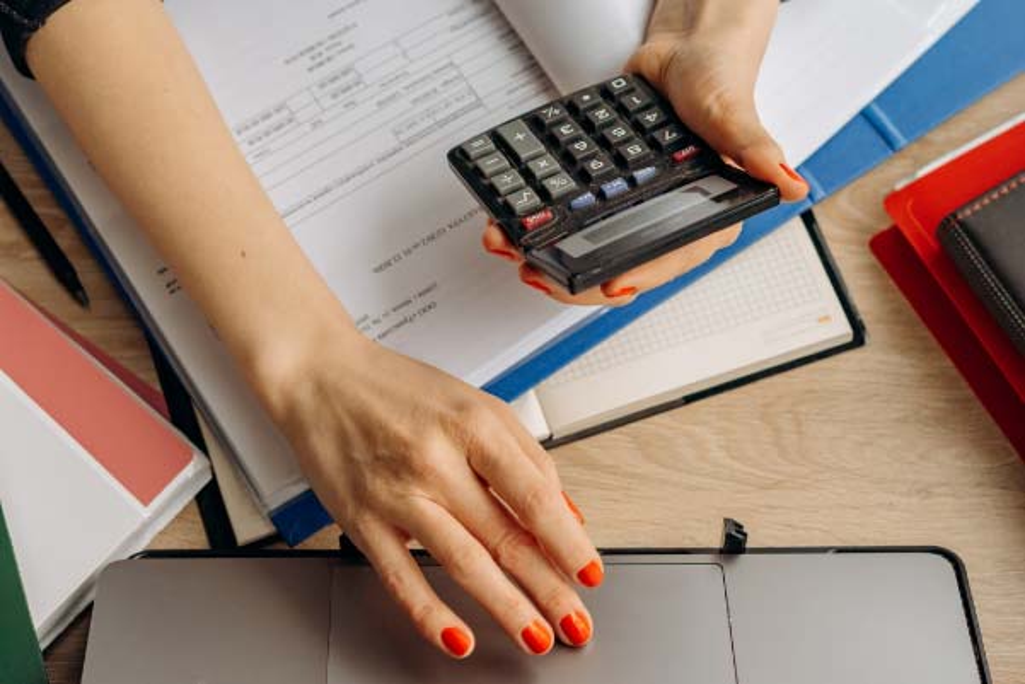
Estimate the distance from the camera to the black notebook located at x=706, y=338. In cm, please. 69.8cm
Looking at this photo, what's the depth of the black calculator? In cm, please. 64.7cm
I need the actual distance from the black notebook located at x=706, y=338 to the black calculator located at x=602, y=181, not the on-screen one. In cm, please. 9.5cm
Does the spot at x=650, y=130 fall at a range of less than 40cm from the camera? nope
